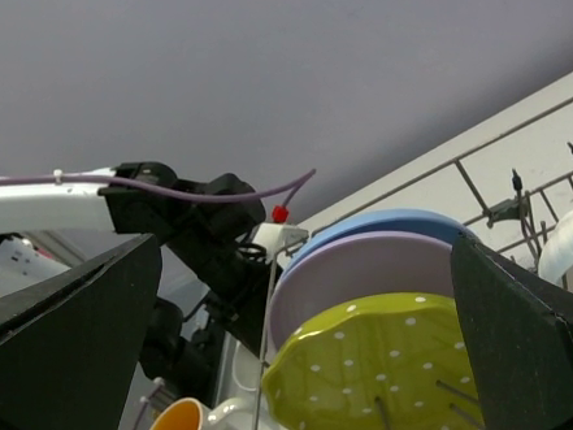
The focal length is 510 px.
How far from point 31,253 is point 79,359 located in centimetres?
62.4

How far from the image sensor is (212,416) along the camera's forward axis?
0.552 m

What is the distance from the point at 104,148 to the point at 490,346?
0.874 meters

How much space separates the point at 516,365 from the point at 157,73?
0.795 m

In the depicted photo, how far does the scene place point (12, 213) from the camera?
58.7cm

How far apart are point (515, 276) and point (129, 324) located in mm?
91

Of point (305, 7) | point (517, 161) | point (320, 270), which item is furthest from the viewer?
point (305, 7)

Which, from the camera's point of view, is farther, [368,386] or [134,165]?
[134,165]

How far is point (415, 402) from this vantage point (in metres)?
0.418

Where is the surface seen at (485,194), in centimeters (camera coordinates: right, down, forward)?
(26.8, -2.8, 67.0)

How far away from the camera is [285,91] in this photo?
81.8cm

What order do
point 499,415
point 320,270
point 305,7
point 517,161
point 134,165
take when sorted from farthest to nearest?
point 305,7, point 517,161, point 134,165, point 320,270, point 499,415

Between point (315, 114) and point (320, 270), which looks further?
point (315, 114)

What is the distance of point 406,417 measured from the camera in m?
0.431

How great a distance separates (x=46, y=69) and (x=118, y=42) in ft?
0.430

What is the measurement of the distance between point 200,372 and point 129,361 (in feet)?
2.175

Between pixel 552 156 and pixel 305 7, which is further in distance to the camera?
pixel 305 7

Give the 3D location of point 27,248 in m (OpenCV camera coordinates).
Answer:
(-0.324, 0.041, 0.664)

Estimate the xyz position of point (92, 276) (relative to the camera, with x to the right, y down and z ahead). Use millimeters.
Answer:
(-41, 13, 112)

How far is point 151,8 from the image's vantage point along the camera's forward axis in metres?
0.747

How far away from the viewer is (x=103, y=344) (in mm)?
116

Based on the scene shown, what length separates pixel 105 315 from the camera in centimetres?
11.7

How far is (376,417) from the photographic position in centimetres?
43.2
